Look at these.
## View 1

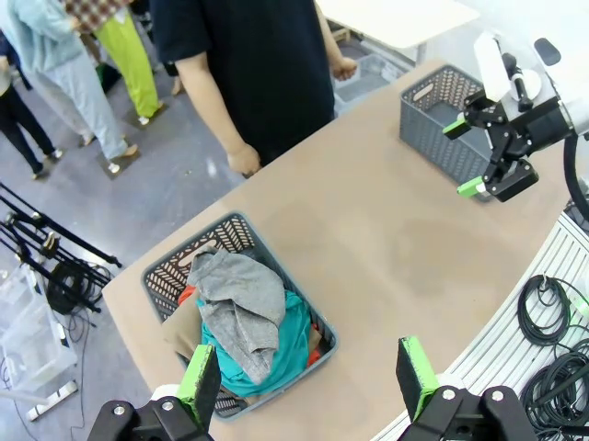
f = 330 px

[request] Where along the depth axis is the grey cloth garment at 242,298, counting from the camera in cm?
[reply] 45.9 centimeters.
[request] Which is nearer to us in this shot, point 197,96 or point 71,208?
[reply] Point 197,96.
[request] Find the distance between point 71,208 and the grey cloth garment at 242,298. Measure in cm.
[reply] 216.8 centimeters.
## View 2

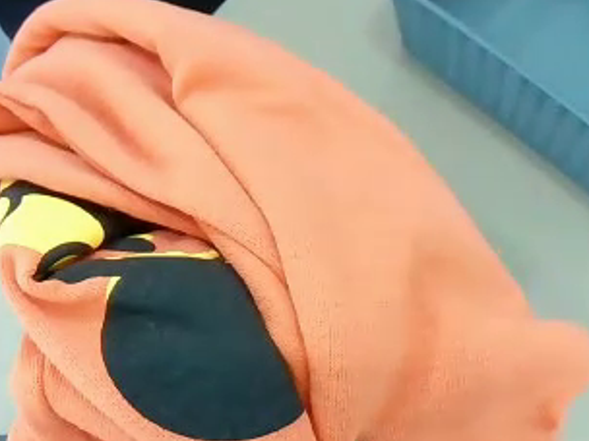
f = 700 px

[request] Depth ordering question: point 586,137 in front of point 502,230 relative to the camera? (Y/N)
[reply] Y.
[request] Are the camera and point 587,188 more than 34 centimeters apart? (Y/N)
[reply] Y.
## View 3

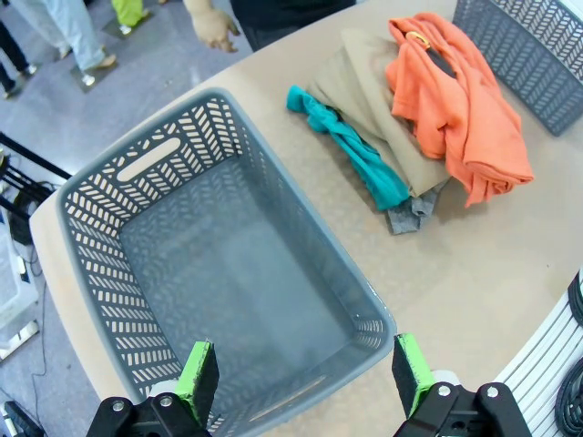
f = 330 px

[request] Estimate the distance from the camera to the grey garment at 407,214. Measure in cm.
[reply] 38.8 centimeters.
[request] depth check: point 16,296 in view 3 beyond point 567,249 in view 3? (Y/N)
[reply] Y.
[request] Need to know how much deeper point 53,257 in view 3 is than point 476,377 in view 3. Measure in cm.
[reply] 6.3 centimeters.
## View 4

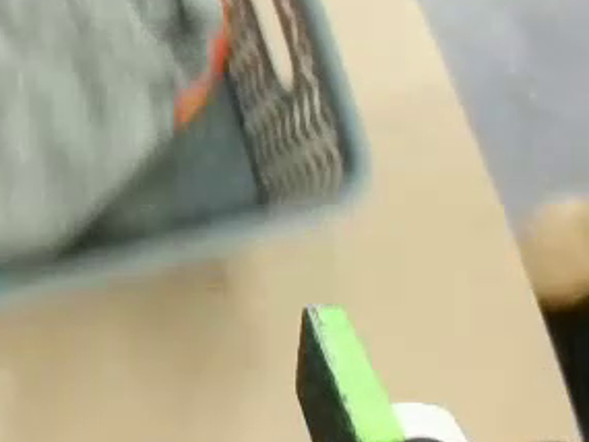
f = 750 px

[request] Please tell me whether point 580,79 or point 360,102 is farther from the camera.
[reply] Point 580,79.
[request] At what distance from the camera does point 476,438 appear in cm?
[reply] 39.1 centimeters.
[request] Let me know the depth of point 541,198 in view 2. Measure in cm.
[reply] 54.1 centimeters.
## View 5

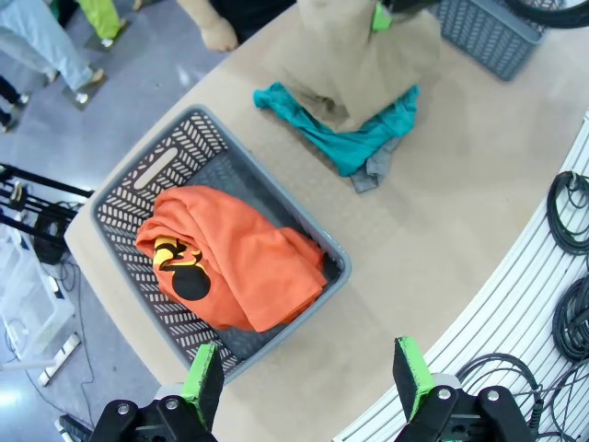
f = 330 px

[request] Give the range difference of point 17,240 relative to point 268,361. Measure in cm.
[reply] 99.7 centimeters.
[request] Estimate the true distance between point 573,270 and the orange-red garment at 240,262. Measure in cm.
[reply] 68.8 centimeters.
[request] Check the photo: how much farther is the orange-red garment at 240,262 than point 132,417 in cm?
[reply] 31.6 centimeters.
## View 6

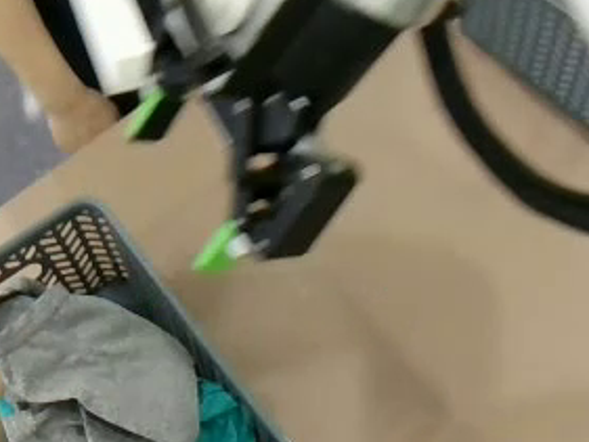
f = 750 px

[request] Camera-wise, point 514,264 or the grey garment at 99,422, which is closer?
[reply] The grey garment at 99,422.
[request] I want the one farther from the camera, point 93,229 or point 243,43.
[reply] Point 93,229.
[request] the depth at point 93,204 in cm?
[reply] 56.9 centimeters.
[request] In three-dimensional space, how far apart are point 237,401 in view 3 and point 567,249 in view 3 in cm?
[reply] 50.6 centimeters.
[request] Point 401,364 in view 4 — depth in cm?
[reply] 40.1 centimeters.
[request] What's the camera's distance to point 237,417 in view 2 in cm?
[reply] 11.8 centimeters.
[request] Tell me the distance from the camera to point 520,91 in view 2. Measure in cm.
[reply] 46.3 centimeters.
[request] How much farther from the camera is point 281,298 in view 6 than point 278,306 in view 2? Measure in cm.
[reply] 53.8 centimeters.
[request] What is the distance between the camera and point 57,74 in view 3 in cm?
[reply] 166.4 centimeters.
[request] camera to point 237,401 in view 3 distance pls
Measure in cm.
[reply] 34.8 centimeters.
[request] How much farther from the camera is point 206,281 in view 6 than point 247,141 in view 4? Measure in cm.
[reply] 24.8 centimeters.
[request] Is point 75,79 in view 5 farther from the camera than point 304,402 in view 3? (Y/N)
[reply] Y.
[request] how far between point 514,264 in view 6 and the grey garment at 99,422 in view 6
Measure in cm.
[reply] 40.2 centimeters.
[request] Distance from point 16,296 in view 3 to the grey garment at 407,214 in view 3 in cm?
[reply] 166.7 centimeters.
